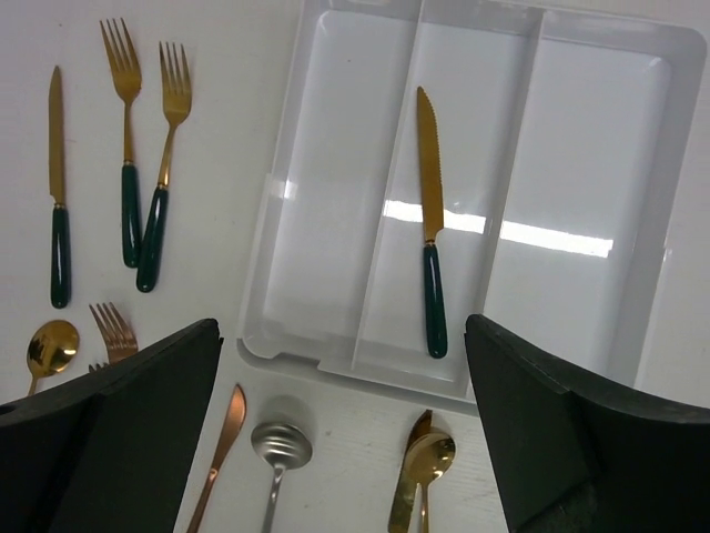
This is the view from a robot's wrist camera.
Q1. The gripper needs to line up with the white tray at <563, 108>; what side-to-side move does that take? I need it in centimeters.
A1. Right 15.4 cm.

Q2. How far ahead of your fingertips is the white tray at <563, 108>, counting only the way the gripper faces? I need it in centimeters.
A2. ~20.7 cm.

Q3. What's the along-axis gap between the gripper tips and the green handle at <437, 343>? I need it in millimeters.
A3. ~81 mm.

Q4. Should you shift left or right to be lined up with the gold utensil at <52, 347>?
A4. Left.

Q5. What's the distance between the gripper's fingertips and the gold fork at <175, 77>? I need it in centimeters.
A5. ~29.0 cm.

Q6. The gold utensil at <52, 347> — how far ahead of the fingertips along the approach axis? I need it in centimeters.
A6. ~10.2 cm.

